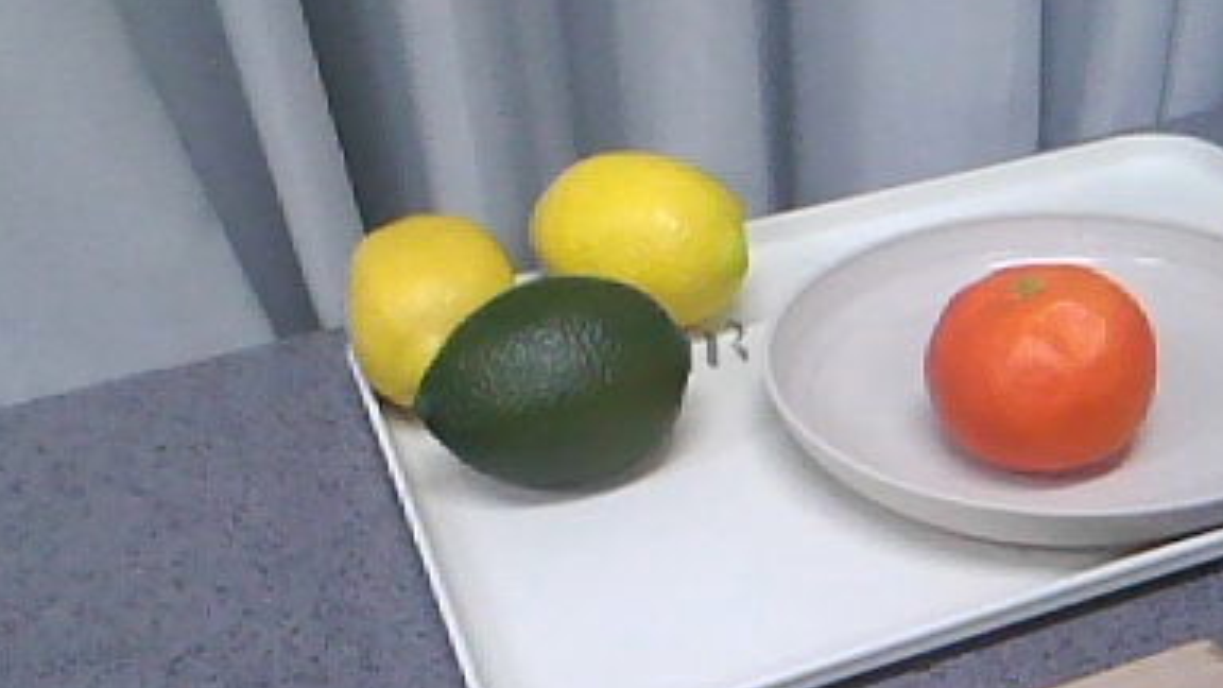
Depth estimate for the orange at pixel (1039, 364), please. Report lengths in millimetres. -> 457 millimetres
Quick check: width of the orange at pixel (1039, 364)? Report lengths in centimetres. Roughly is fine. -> 7 centimetres
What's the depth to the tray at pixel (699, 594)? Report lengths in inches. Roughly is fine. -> 18 inches
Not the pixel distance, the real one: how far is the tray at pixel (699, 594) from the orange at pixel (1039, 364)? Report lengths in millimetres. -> 120 millimetres
